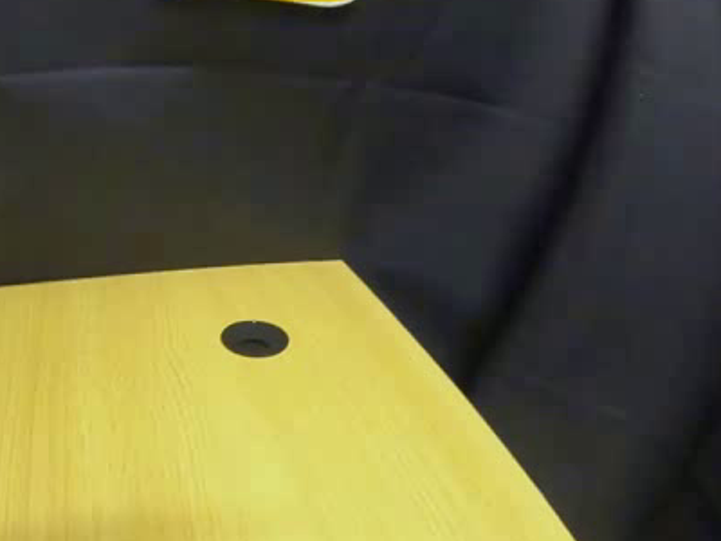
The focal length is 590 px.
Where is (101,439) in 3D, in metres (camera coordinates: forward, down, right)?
(0.323, 0.121, -0.161)

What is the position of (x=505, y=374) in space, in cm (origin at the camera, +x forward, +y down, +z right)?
(69.5, 13.3, 18.5)

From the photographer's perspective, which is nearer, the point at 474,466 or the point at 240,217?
the point at 474,466

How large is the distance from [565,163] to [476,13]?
0.681 ft

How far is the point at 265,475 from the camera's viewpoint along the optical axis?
32.8 cm

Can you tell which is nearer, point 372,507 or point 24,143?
point 372,507

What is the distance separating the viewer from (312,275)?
0.610m

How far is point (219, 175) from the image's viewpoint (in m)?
0.520

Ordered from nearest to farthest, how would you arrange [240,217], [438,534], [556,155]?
1. [438,534]
2. [240,217]
3. [556,155]

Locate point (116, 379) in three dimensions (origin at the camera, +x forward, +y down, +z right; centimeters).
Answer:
(38.5, 8.9, -17.6)

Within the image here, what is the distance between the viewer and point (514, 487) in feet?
1.191

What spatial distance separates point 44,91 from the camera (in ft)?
1.291

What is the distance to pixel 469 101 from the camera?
0.597m

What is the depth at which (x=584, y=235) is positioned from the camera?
0.626m

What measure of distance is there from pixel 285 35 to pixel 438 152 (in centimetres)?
21.9

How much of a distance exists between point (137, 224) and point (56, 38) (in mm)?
212

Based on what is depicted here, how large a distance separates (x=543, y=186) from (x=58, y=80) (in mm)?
512

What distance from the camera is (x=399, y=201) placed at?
0.634 meters

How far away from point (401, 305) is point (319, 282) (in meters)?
0.131

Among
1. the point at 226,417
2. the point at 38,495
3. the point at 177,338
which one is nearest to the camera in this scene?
the point at 38,495

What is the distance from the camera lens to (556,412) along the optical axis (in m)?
0.669

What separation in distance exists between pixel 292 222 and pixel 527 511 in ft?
1.255

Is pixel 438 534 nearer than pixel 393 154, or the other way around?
pixel 438 534
